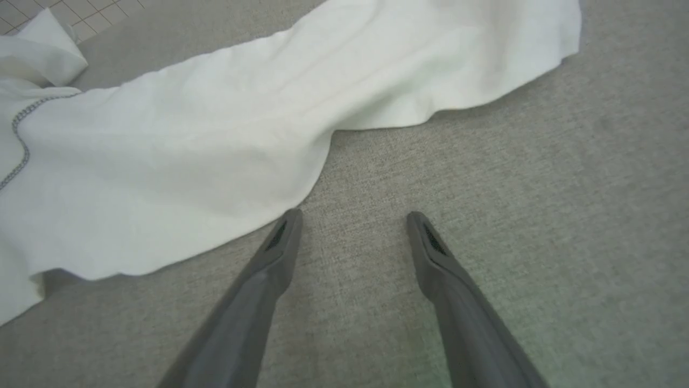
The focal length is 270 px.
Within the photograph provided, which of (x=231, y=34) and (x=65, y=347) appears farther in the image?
(x=231, y=34)

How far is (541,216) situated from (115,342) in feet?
0.573

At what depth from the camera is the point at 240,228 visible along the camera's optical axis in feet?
0.372

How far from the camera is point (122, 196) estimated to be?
0.127 meters

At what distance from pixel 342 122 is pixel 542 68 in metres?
0.084

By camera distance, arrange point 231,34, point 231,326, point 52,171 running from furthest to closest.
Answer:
point 231,34, point 52,171, point 231,326

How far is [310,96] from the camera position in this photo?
0.425 feet

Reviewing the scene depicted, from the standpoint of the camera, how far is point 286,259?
86 millimetres

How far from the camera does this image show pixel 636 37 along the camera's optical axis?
0.386 feet

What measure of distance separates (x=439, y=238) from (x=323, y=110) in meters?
0.068

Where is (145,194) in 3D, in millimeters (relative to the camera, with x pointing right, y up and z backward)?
(-95, -1, -125)

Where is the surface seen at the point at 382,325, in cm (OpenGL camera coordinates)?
(1.3, -4.6, -9.2)

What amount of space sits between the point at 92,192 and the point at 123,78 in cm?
9.3

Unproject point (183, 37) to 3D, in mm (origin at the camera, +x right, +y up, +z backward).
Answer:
(-114, 109, -183)

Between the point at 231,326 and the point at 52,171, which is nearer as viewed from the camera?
the point at 231,326

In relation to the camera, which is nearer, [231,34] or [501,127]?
[501,127]

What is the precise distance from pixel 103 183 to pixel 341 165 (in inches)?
4.78

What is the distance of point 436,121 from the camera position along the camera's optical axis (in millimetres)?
117

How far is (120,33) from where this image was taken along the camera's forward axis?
0.708 feet

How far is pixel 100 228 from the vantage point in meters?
0.125

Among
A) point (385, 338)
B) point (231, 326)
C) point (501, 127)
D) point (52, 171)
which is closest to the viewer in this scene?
point (231, 326)

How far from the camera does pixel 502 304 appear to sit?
0.087 m

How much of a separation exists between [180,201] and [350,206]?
0.079 metres
